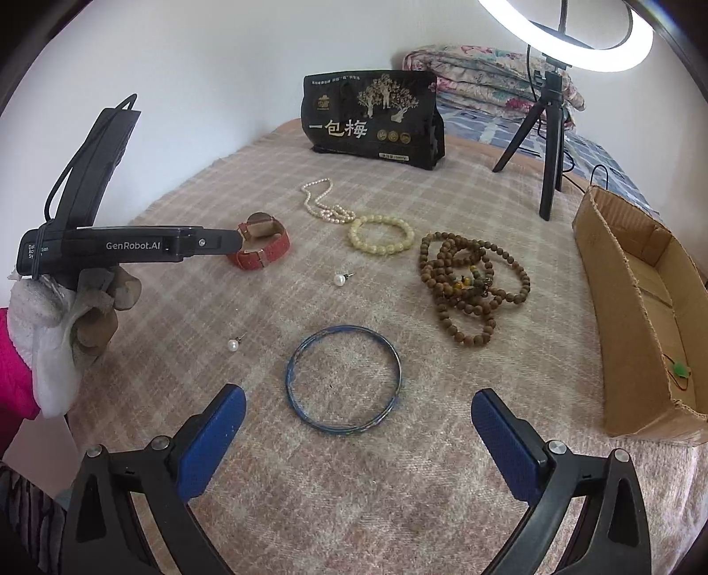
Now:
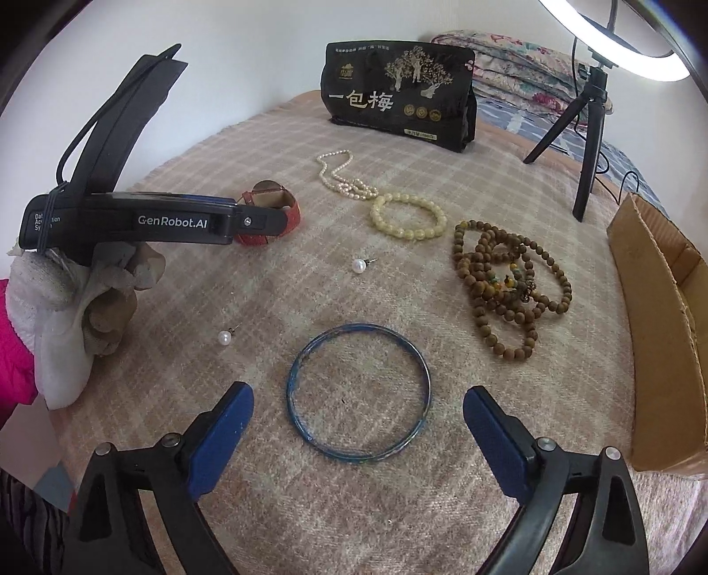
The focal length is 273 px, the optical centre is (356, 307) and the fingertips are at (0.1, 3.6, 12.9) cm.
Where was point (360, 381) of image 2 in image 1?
[344, 370]
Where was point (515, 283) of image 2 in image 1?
[472, 281]
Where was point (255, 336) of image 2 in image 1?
[257, 342]
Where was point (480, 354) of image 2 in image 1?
[443, 342]
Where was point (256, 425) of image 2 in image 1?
[262, 411]
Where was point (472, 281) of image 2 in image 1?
[432, 283]
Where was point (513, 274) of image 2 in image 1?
[473, 274]
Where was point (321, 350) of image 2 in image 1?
[312, 348]
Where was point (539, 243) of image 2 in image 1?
[499, 245]
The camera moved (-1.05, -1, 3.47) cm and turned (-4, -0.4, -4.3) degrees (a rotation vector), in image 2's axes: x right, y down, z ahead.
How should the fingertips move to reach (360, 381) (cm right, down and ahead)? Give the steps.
Same point in image 1: (344, 370)
Lens distortion: small
With the camera's turn undone = (344, 370) rotated by (4, 0.4, 4.3) degrees = (342, 349)
Disparity in y = 349 - 381 = -32 px
Pixels from centre = 349 - 307 = 42 px
Depth = (focal length * move down - pixels from centre * move ahead) / disparity = (273 * (-1) - 42 * 3.47) / (-32) = (-273 - 145.74) / (-32) = -418.74 / (-32) = 13.1 cm
Right of the camera = (x - centre x) * depth / focal length = (360 - 356) * 13.1 / 273 = 0.2 cm
Down from the camera = (y - centre y) * depth / focal length = (381 - 307) * 13.1 / 273 = 3.6 cm
Offset = (right, down, depth) - fingertips = (0.2, 3.6, 13.1) - (0.1, 3.6, 12.9) = (0.1, 0.0, 0.2) cm
Is that point where the fingertips would close? yes
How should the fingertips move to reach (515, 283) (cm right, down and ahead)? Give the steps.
Same point in image 1: (472, 281)
Lens distortion: too large to triangulate
Depth by eye ≈ 14.1 cm
Right of the camera ≈ 9.4 cm
Down from the camera ≈ -1.4 cm
Offset = (right, down, depth) - fingertips = (9.4, -1.4, 14.1) - (0.1, 3.6, 12.9) = (9.3, -5.0, 1.2) cm
Is that point where the fingertips would close? no
